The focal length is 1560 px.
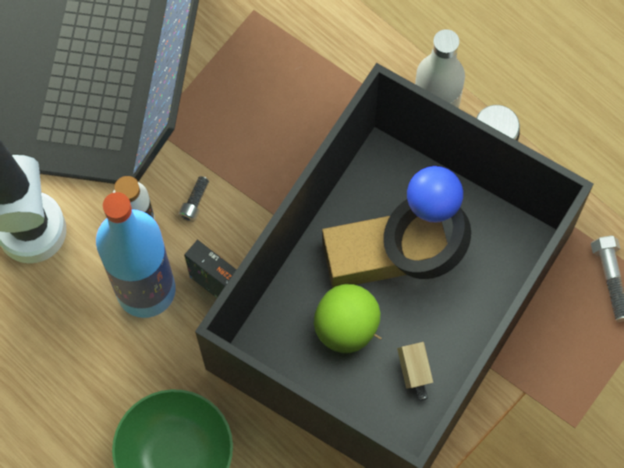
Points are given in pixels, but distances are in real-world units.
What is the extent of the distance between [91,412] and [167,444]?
104mm

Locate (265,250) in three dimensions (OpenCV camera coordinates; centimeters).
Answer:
(-5.5, 2.0, 185.1)

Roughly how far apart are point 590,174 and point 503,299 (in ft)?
2.942

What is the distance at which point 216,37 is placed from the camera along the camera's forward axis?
210.2 centimetres

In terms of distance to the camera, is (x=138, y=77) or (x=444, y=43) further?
(x=138, y=77)

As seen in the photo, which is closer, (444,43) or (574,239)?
(444,43)

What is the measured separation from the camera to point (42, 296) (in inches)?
77.98

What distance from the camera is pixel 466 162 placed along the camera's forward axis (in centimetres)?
198.0

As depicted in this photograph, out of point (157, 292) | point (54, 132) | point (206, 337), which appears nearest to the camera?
point (206, 337)

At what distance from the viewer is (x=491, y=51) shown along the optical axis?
2892 mm

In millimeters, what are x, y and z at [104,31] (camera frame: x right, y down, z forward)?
(-278, -271, 2092)

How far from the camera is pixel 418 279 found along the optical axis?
6.496 feet

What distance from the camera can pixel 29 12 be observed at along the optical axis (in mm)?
2104

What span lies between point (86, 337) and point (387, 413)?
15.31 inches

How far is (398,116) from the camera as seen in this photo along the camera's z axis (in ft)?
6.483

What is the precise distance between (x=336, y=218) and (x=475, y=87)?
0.934m

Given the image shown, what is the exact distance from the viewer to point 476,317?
1962 mm
